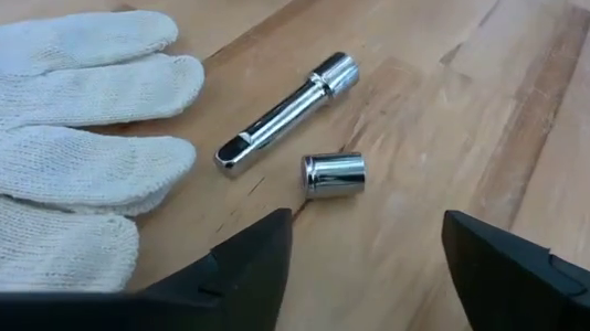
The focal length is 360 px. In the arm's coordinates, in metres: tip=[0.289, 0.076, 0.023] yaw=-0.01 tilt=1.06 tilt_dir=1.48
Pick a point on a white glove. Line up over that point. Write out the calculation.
White glove: pixel (67, 150)
Going straight down, the gripper lands at: (358, 251)
Offset right in the picture ~ -0.099 m
Offset up in the picture ~ 0.023 m
Picture right, in the arm's axes = (cos(yaw), sin(yaw)) = (cos(-0.01), sin(-0.01)) = (1.000, -0.010)
Picture up, in the arm's axes = (-sin(yaw), cos(yaw)) = (0.010, 1.000)
Move = offset right * picture right + offset up * picture up = -0.099 * (1.000, -0.010) + 0.023 * (0.010, 1.000) = (-0.099, 0.024) m
Goal = tip + move = (0.289, 0.076) + (-0.099, 0.024) = (0.190, 0.100) m
Distance to move = sqrt((-0.099)**2 + 0.024**2) = 0.102 m
Already lined up (within 0.02 m)? 0.102 >= 0.02, so no
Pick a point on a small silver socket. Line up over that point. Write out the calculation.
Small silver socket: pixel (334, 175)
Going straight down, the gripper lands at: (358, 251)
Offset right in the picture ~ -0.010 m
Offset up in the picture ~ 0.022 m
Picture right, in the arm's axes = (cos(yaw), sin(yaw)) = (cos(-0.01), sin(-0.01)) = (1.000, -0.010)
Picture up, in the arm's axes = (-sin(yaw), cos(yaw)) = (0.010, 1.000)
Move = offset right * picture right + offset up * picture up = -0.010 * (1.000, -0.010) + 0.022 * (0.010, 1.000) = (-0.010, 0.022) m
Goal = tip + move = (0.289, 0.076) + (-0.010, 0.022) = (0.279, 0.098) m
Distance to move = sqrt((-0.010)**2 + 0.022**2) = 0.024 m
Already lined up (within 0.02 m)? 0.024 >= 0.02, so no
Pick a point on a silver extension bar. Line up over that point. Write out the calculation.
Silver extension bar: pixel (283, 118)
Going straight down, the gripper lands at: (358, 251)
Offset right in the picture ~ -0.030 m
Offset up in the picture ~ 0.048 m
Picture right, in the arm's axes = (cos(yaw), sin(yaw)) = (cos(-0.01), sin(-0.01)) = (1.000, -0.010)
Picture up, in the arm's axes = (-sin(yaw), cos(yaw)) = (0.010, 1.000)
Move = offset right * picture right + offset up * picture up = -0.030 * (1.000, -0.010) + 0.048 * (0.010, 1.000) = (-0.030, 0.048) m
Goal = tip + move = (0.289, 0.076) + (-0.030, 0.048) = (0.259, 0.124) m
Distance to move = sqrt((-0.030)**2 + 0.048**2) = 0.057 m
Already lined up (within 0.02 m)? 0.057 >= 0.02, so no
